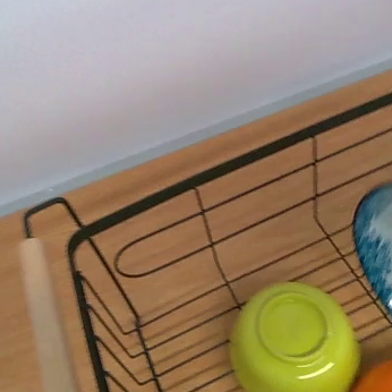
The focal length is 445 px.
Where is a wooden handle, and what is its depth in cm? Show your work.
Pixel: (53, 358)
Edges: (36, 353), (67, 347)
Span in the image = √((67 - 36)² + (353 - 347)²) = 32 px
Physical span ≈ 1.8 cm
Depth = focal length × physical span / span in the image = 445 × 1.8 / 32 = 25.0 cm
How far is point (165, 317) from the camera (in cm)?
45.9
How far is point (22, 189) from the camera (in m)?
0.614
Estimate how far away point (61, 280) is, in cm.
51.1
